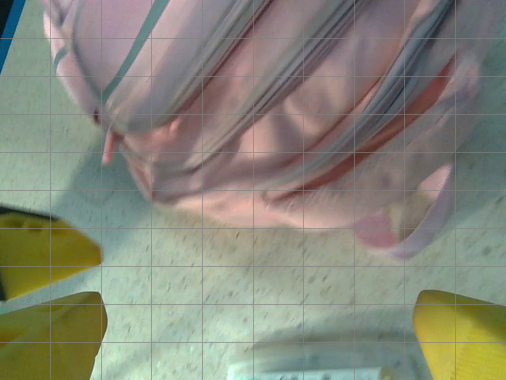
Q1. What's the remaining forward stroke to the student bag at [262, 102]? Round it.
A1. Approx. 10 cm.

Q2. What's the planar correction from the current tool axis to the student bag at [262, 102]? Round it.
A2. Right: 0 cm / up: 4 cm.

